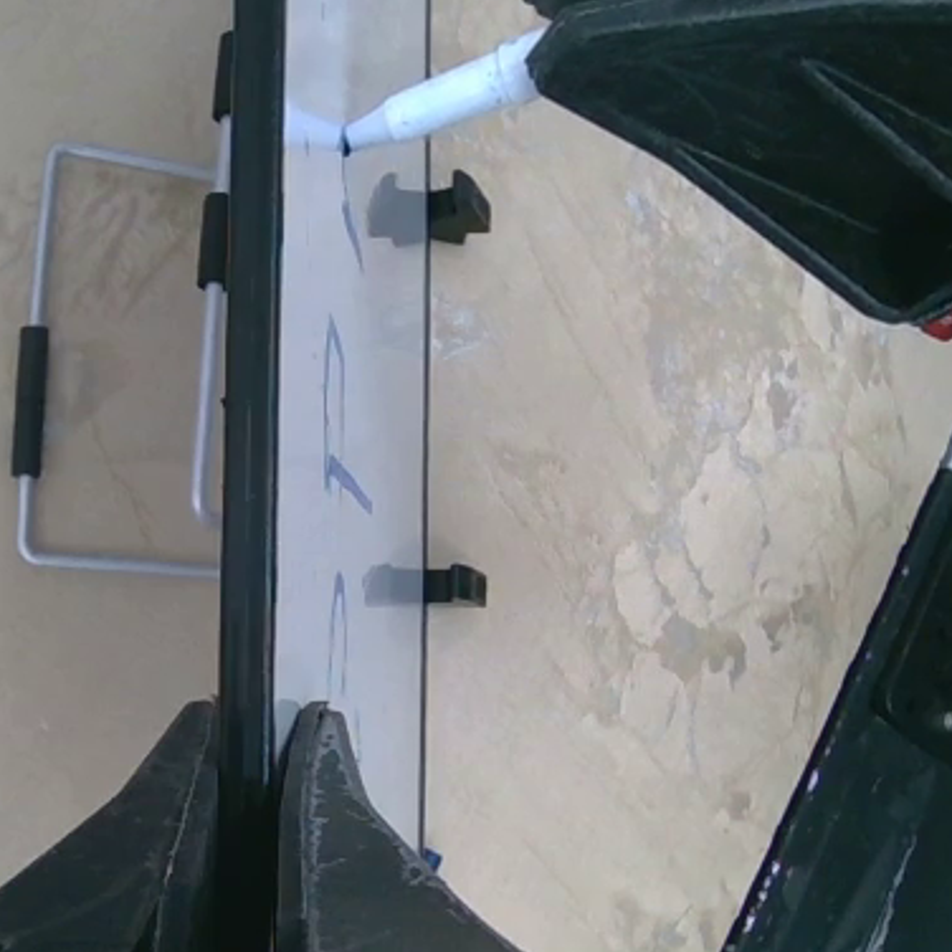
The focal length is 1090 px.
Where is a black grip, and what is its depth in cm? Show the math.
Pixel: (29, 421)
Edges: (26, 475), (34, 328)
Apparent span = sqrt((34 - 26)^2 + (475 - 328)^2) = 147 px
Real span ≈ 5.2 cm
Depth = focal length * real span / apparent span = 1090 * 5.2 / 147 = 38.6 cm
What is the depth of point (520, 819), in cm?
43.9
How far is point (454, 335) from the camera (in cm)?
44.6
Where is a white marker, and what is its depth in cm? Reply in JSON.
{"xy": [477, 87], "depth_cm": 17.3}
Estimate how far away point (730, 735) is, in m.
0.477
